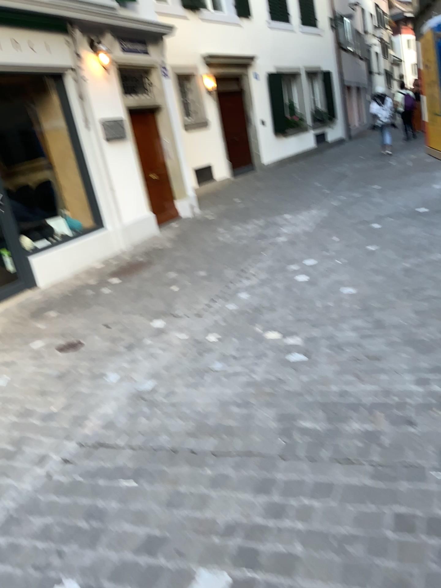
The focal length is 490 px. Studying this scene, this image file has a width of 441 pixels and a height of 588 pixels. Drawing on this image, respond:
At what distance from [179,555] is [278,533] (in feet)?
1.11

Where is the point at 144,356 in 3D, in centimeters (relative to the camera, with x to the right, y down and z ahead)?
(-52, 48, 342)

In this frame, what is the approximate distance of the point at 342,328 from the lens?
122 inches

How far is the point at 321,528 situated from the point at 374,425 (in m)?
0.60

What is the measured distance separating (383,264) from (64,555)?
10.6ft

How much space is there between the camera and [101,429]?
2.59 metres

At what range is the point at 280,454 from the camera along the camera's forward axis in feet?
6.66

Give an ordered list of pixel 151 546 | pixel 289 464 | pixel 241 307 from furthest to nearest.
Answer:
pixel 241 307, pixel 289 464, pixel 151 546

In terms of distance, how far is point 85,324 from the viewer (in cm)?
436

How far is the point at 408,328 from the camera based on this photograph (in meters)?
2.86

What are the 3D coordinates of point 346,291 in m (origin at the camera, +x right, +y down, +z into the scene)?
(0.96, 0.03, 3.71)

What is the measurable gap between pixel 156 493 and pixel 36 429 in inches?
42.3

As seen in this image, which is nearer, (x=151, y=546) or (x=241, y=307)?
(x=151, y=546)

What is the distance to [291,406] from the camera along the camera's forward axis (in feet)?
7.74

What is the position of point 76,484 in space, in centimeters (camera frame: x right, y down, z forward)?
(-64, 87, 218)

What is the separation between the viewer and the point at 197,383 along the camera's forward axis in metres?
2.84

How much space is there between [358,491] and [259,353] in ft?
4.48

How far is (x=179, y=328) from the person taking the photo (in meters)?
3.81

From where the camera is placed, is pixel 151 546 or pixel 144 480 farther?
pixel 144 480

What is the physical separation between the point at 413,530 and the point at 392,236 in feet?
12.0

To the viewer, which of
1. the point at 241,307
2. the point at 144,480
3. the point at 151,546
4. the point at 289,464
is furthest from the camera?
the point at 241,307

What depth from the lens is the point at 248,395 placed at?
257cm
